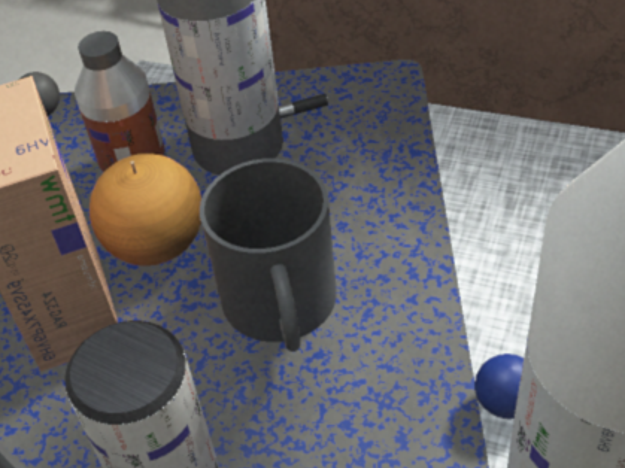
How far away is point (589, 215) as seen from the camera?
375 millimetres

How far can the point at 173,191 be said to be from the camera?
26.28 inches

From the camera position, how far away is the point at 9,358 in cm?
66.4

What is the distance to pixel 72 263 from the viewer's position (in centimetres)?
59.2

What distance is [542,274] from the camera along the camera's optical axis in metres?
0.410

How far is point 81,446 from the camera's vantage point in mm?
613

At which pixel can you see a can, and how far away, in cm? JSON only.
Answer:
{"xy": [143, 418], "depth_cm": 48.7}

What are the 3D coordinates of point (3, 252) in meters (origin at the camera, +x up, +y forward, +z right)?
(-0.011, 0.566, -0.185)

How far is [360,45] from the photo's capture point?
3.391 feet

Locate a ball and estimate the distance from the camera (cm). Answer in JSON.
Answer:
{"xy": [498, 385], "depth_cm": 58.2}

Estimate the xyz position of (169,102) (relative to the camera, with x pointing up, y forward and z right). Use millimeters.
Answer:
(115, 836, -125)

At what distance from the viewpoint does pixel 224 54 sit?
26.73 inches

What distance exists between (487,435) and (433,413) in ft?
0.115
